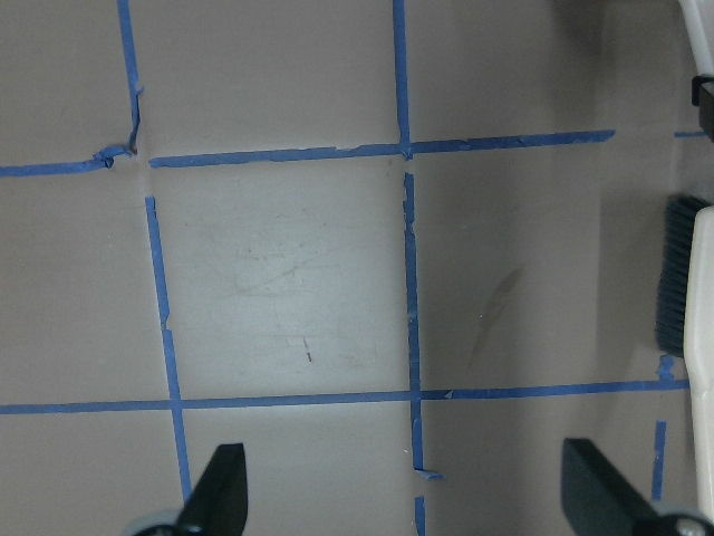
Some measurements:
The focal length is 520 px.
Give me the range from the camera to the surface at (138, 250). Measure in cm.
49.1 cm.
What's the depth of the surface at (302, 389) in this frame (cm)?
51.5 cm.
Estimate how far the surface at (302, 389) lies from the surface at (571, 66) in the physical scene. Measure in cm.
38.6 cm.
Let me know the depth of the surface at (214, 230). Measure in cm.
48.6 cm.
Calculate the distance from the surface at (422, 326) to the surface at (138, 250). Measure in cm.
28.0 cm.
How far apart, point to point, are the surface at (364, 299) and the surface at (117, 382) (cm)?
26.2 cm.
Find the depth of the surface at (571, 66). Measure in cm.
44.8 cm.
